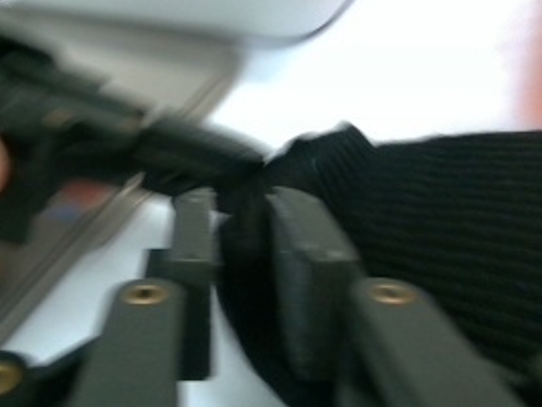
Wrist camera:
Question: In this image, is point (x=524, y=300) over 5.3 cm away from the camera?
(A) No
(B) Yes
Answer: B

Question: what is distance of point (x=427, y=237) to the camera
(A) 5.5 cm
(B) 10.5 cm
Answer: B

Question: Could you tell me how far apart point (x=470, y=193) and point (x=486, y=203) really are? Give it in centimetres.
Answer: 0.5 cm

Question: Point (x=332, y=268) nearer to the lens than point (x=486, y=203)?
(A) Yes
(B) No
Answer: A

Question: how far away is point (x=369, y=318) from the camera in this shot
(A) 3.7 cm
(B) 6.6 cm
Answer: B

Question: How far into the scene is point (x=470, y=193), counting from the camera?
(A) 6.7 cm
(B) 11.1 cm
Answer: B

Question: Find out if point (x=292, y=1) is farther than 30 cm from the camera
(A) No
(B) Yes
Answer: A

